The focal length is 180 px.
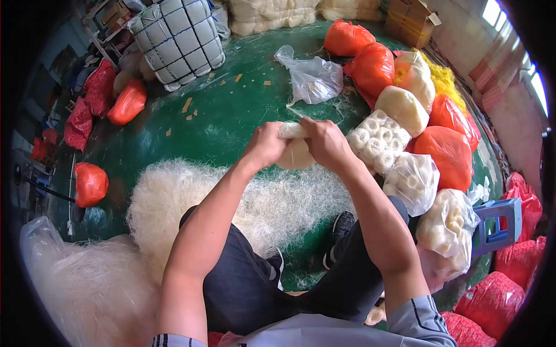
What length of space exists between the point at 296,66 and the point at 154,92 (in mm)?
1277

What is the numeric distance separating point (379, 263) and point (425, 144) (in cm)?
87.6

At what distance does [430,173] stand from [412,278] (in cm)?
63.2

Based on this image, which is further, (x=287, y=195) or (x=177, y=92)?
(x=177, y=92)

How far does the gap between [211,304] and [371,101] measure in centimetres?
125.6

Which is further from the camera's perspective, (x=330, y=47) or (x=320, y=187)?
(x=330, y=47)

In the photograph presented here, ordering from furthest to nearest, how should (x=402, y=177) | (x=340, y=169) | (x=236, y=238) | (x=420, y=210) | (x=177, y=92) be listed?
(x=177, y=92), (x=402, y=177), (x=420, y=210), (x=236, y=238), (x=340, y=169)

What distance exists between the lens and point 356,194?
11.79 inches

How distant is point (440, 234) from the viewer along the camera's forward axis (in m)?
0.530

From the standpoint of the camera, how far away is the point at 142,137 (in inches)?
41.91

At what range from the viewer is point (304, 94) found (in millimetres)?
995

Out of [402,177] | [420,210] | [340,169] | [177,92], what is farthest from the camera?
[177,92]

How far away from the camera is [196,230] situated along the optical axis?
25.8 cm

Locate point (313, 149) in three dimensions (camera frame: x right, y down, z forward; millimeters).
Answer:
(58, -48, 334)

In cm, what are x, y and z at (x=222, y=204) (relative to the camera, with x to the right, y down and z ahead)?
(-10.0, 5.0, 28.4)

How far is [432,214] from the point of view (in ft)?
2.083

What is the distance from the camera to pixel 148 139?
105.6 centimetres

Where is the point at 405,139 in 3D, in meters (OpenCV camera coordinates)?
(0.646, -0.187, 0.759)

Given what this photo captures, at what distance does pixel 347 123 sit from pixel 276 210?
663 mm

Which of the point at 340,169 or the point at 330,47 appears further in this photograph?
the point at 330,47

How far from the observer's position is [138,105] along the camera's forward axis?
109.5cm

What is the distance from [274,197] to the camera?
858 mm

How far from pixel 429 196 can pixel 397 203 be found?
1.543 ft
